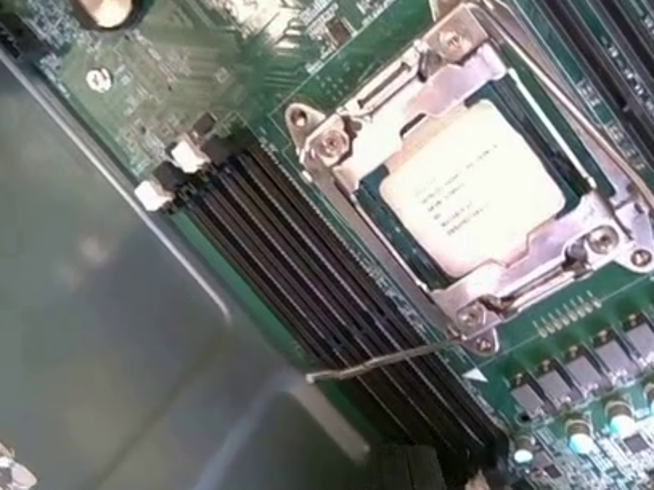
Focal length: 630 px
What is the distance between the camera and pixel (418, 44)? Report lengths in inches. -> 6.9 in
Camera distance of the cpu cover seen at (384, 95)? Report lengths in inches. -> 7.1 in
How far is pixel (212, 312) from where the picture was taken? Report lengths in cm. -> 21.9 cm
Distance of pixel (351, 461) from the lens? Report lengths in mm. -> 234 mm
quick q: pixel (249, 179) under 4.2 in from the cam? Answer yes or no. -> No
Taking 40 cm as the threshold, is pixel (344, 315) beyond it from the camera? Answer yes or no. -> No
